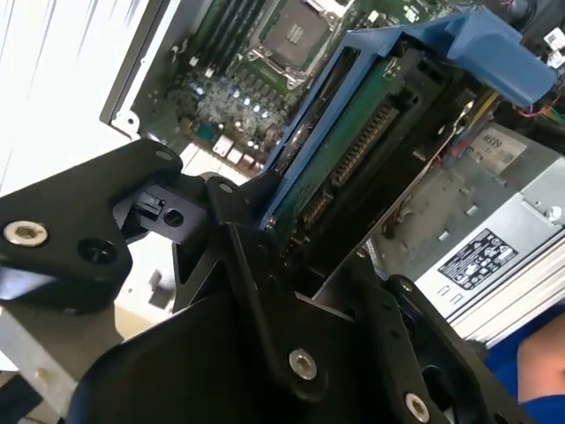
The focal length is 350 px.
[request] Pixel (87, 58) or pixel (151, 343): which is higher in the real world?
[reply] pixel (151, 343)
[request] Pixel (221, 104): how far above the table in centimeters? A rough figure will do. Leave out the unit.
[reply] 3
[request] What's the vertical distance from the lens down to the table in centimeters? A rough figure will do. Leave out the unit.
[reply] 46
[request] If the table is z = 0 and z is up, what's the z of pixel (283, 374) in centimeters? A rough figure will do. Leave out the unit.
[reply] 42
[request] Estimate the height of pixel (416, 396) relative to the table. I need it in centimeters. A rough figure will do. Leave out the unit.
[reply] 42
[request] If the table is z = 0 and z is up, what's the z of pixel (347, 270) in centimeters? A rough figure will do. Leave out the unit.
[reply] 37
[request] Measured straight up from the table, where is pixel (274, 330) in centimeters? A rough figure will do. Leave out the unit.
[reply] 42
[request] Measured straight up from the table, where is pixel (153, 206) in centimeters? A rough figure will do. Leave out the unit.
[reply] 38
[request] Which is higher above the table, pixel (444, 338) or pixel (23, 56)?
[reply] pixel (444, 338)
